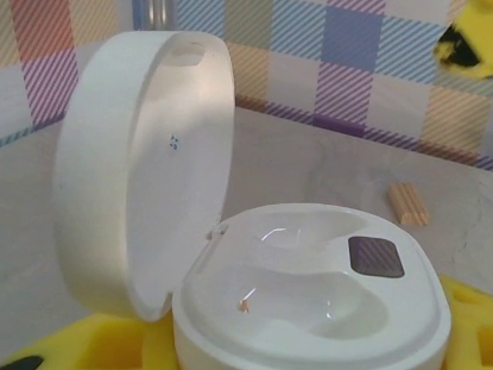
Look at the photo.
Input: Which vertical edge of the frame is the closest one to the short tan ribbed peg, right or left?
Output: right
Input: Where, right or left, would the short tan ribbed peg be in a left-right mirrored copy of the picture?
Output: left
